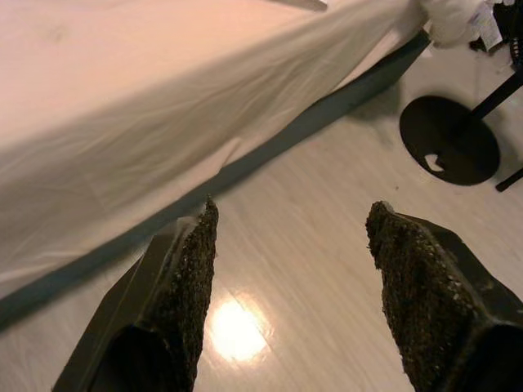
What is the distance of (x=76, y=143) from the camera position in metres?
0.385

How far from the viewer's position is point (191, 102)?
0.454 meters

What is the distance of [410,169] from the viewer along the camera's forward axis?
93.8 cm

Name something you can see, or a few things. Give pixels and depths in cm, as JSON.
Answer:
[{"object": "floor", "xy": [311, 269], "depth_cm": 77.4}]

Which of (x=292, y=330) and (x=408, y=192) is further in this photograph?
(x=408, y=192)

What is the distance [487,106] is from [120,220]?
943 mm

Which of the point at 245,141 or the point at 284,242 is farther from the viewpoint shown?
the point at 284,242

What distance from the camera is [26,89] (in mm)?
365

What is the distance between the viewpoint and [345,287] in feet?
2.504

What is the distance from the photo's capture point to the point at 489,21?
2.143ft

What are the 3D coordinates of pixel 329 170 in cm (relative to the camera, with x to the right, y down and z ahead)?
(18.4, -5.7, 90.2)

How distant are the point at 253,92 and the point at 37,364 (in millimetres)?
614

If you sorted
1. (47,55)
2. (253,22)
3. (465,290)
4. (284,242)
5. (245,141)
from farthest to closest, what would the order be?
(284,242), (245,141), (253,22), (47,55), (465,290)

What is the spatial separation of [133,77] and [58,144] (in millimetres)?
115

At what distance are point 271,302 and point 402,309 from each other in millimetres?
679

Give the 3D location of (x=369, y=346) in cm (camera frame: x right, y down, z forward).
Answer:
(23.2, 32.8, 71.0)

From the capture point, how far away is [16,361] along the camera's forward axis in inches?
23.83

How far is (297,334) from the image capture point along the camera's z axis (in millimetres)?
704
